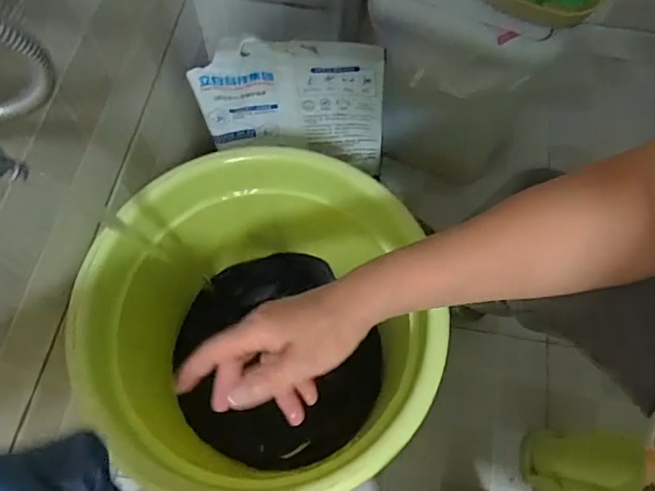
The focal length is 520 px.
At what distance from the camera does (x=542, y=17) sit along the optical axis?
2.025 ft

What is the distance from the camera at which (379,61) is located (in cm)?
68.9

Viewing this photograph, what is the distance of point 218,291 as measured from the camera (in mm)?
692

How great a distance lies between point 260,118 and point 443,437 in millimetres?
562

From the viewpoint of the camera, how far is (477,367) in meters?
0.828

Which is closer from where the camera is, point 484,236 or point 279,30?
point 484,236

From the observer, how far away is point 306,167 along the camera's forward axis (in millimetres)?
578

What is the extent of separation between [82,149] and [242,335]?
11.30 inches

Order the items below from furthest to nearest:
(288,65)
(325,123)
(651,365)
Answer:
(325,123)
(288,65)
(651,365)

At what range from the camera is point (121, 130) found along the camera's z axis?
593 millimetres

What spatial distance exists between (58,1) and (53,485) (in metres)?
0.430

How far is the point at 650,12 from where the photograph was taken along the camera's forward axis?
1008 mm

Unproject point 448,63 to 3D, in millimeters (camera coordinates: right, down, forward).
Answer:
(156, -236, 678)

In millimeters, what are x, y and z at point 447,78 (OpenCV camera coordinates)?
(158, -220, 690)

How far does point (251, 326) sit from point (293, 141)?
0.509 meters

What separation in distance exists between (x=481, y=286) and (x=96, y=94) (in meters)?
0.435

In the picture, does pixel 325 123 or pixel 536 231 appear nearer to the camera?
pixel 536 231

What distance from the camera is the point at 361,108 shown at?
0.771 m

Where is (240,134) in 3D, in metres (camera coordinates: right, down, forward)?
(-0.134, -0.171, 0.804)

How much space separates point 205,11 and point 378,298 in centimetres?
56.4

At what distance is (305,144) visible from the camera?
0.830 metres

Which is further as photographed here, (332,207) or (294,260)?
(294,260)

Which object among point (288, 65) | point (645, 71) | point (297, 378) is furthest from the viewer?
point (645, 71)
